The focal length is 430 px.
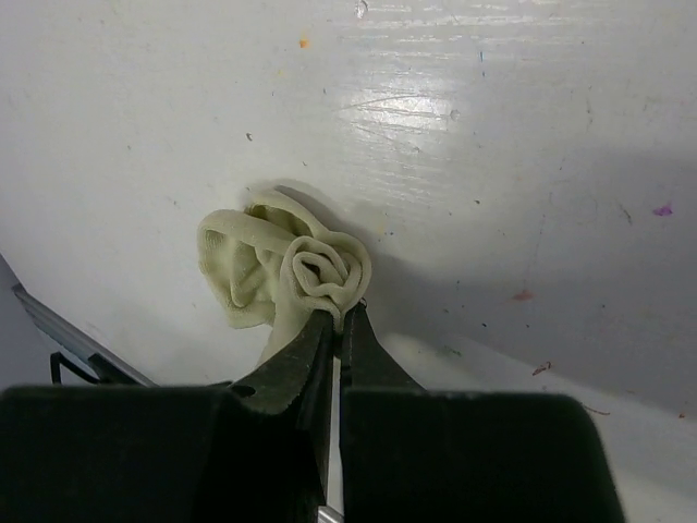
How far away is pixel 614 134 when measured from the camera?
0.09m

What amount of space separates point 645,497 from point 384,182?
12.9 cm

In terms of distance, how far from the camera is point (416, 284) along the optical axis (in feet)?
0.47

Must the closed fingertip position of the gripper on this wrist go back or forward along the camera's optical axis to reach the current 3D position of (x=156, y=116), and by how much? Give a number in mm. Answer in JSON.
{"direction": "forward", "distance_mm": 26}

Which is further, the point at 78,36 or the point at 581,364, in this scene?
the point at 78,36

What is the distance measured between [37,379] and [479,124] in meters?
0.78

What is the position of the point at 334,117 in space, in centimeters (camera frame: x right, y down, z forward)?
(-0.6, -4.1, 12.5)

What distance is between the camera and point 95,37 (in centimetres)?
17.1

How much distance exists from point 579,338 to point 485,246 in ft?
0.12

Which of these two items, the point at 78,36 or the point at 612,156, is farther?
the point at 78,36

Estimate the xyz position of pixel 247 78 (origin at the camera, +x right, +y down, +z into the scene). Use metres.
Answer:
(-0.035, -0.058, 0.136)

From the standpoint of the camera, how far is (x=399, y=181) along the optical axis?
4.88 inches

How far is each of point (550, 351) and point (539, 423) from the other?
104mm

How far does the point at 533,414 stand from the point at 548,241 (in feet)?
0.28

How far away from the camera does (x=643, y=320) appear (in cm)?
10.4

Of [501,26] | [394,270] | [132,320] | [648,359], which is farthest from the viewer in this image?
[132,320]

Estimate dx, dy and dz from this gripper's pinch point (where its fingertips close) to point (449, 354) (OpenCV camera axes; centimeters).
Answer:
(3.8, 1.5, 0.2)

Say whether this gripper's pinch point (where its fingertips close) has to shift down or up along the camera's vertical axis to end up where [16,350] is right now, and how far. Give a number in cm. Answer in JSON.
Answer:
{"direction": "down", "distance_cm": 11.2}

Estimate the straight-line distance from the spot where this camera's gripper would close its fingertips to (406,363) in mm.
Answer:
39

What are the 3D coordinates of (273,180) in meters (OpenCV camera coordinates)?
(-0.030, -0.029, 0.155)

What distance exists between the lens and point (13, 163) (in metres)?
0.31

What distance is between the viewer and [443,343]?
150 millimetres

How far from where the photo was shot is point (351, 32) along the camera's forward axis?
4.23 inches

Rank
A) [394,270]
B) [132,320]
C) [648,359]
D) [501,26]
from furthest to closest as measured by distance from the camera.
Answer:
[132,320]
[394,270]
[648,359]
[501,26]

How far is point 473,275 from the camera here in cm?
12.7

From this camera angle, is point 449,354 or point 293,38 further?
point 449,354

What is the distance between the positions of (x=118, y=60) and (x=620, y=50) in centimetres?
17.6
